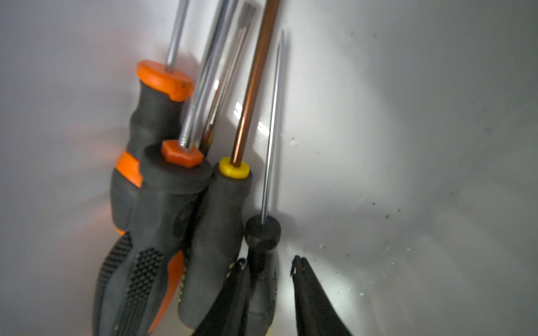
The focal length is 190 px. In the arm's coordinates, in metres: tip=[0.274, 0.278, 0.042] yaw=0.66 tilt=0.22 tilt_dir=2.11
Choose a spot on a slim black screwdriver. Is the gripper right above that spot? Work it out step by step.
Slim black screwdriver: at (261, 233)
Where the gripper would land: (270, 270)
Error right in the picture ≈ -0.005 m
Error up in the picture ≈ 0.019 m
Picture right, in the arm's axes = (cos(yaw), sin(yaw)) = (cos(0.66), sin(0.66)) = (0.790, 0.613)
Picture up, in the arm's axes = (-sin(yaw), cos(yaw)) = (-0.613, 0.790)
Move = error right × picture right + error up × picture up = -0.005 × (0.790, 0.613) + 0.019 × (-0.613, 0.790) = (-0.016, 0.012) m
Target = tip + move = (0.274, 0.278) + (-0.016, 0.012) = (0.258, 0.290) m
Distance to move = √((-0.016)² + 0.012²) = 0.02000 m
Lined up (within 0.02 m)? 0.02000 ≥ 0.02, so no
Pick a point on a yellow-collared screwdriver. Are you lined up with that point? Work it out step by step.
Yellow-collared screwdriver: at (221, 218)
Where the gripper would land: (270, 270)
Error right in the picture ≈ -0.022 m
Error up in the picture ≈ 0.030 m
Picture right, in the arm's axes = (cos(yaw), sin(yaw)) = (cos(0.66), sin(0.66)) = (0.790, 0.613)
Picture up, in the arm's axes = (-sin(yaw), cos(yaw)) = (-0.613, 0.790)
Move = error right × picture right + error up × picture up = -0.022 × (0.790, 0.613) + 0.030 × (-0.613, 0.790) = (-0.036, 0.010) m
Target = tip + move = (0.274, 0.278) + (-0.036, 0.010) = (0.238, 0.288) m
Distance to move = √((-0.036)² + 0.010²) = 0.037 m
Lined up (within 0.02 m)? 0.037 ≥ 0.02, so no
